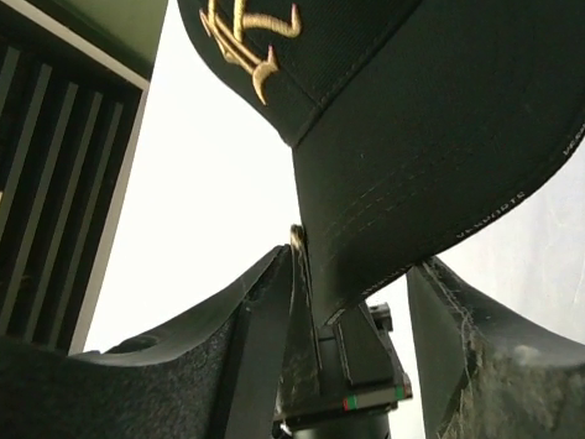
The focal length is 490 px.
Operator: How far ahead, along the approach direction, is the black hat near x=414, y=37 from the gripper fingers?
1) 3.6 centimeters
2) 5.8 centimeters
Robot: 1
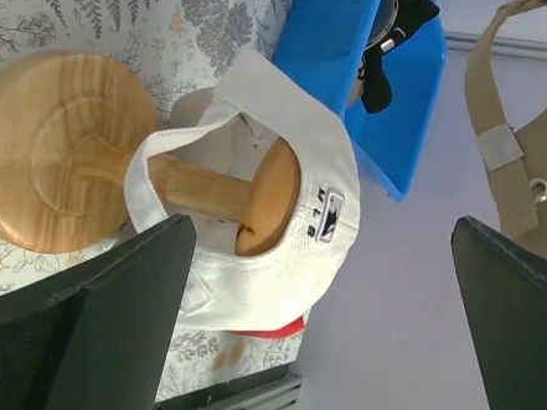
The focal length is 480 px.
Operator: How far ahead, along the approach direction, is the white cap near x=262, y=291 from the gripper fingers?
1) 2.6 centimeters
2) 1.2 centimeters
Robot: 1
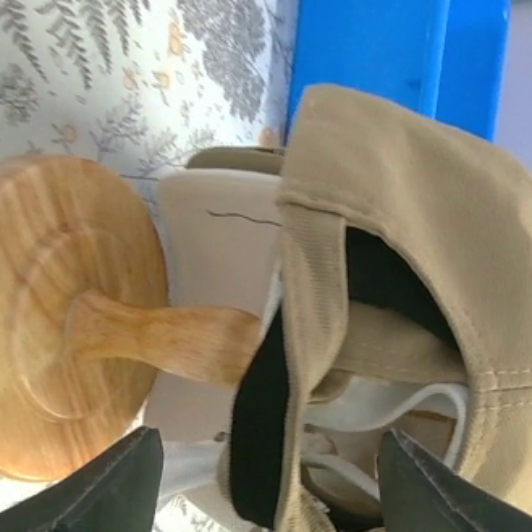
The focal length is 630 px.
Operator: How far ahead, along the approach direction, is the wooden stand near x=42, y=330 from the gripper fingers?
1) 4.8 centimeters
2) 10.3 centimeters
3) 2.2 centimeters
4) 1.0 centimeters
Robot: 2
